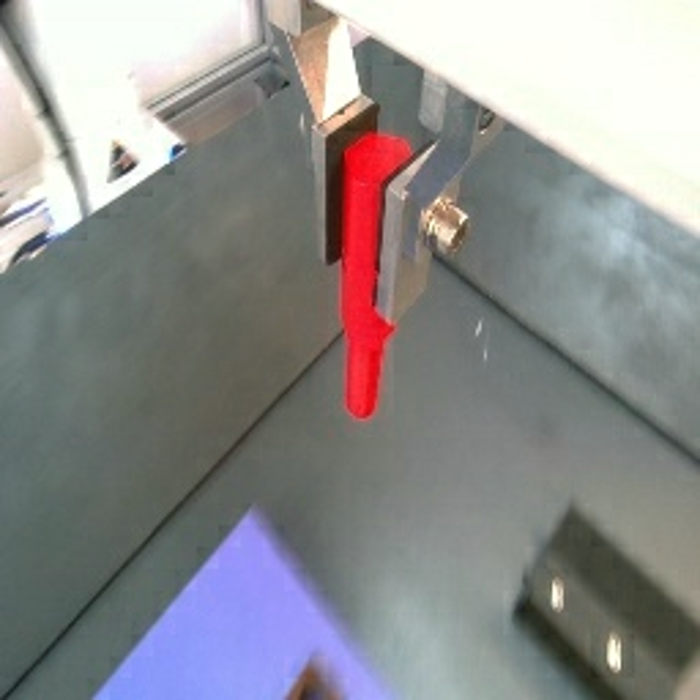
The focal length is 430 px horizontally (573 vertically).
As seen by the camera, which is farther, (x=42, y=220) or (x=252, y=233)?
(x=42, y=220)

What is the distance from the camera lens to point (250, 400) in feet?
1.472

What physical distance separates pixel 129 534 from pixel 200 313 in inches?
6.54

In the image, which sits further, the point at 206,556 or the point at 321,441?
the point at 321,441

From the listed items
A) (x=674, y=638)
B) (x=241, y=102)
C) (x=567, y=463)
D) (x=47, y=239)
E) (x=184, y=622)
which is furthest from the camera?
(x=241, y=102)

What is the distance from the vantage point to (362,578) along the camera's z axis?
0.385m

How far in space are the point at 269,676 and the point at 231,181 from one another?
33.6cm

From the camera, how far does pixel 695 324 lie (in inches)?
17.24

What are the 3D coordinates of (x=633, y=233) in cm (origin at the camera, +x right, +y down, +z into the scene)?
(31.9, -9.8, 46.5)

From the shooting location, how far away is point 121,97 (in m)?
0.476

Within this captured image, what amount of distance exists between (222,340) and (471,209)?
1.103 feet

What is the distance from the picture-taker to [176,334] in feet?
1.336

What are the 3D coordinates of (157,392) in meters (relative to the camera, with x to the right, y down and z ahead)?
(-0.172, 0.028, 0.398)

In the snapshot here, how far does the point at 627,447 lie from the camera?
0.448m

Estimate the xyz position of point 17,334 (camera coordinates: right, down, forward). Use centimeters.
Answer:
(-25.9, -1.1, 33.9)

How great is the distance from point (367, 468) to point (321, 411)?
71mm

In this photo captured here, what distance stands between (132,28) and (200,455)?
641 millimetres

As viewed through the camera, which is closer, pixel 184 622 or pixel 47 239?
pixel 184 622

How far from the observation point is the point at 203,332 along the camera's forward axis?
1.382ft

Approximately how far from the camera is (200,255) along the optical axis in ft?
1.375

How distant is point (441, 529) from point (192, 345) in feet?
0.897

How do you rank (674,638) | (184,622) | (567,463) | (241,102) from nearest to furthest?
1. (184,622)
2. (674,638)
3. (567,463)
4. (241,102)

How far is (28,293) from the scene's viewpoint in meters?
0.344
